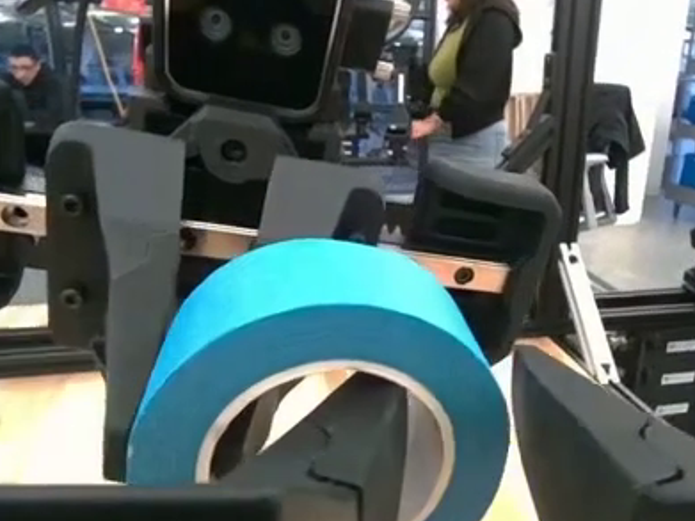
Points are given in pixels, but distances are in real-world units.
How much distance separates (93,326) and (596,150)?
8.609 feet

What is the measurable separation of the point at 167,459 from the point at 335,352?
1.21 inches

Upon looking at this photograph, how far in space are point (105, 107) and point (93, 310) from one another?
3.75 meters

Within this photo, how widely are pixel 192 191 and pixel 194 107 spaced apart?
0.084 ft

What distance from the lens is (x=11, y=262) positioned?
0.17 meters

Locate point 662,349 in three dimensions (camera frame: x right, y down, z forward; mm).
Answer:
(359, 102, 620)

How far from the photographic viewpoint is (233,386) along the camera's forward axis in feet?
0.29

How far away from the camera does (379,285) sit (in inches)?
3.60

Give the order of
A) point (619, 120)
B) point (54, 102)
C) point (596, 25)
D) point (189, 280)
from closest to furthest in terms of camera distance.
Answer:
point (189, 280) → point (596, 25) → point (619, 120) → point (54, 102)

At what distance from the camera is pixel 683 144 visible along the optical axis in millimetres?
3582

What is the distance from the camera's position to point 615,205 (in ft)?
8.84

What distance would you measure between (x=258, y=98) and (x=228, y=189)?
29mm

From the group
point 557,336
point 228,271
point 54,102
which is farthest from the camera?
point 54,102

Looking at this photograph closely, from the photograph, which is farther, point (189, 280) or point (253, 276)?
point (189, 280)

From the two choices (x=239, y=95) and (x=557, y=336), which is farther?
(x=557, y=336)

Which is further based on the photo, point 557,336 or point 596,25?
point 557,336

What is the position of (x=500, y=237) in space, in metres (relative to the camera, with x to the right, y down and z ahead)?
(0.047, -0.007, 0.174)

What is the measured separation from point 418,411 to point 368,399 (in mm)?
23

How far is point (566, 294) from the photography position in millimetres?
569

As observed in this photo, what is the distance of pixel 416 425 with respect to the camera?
0.10m

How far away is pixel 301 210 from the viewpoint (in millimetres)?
141

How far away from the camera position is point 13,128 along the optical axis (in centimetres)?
15.5

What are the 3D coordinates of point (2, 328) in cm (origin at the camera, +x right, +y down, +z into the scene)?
(-34.3, 6.8, 61.3)
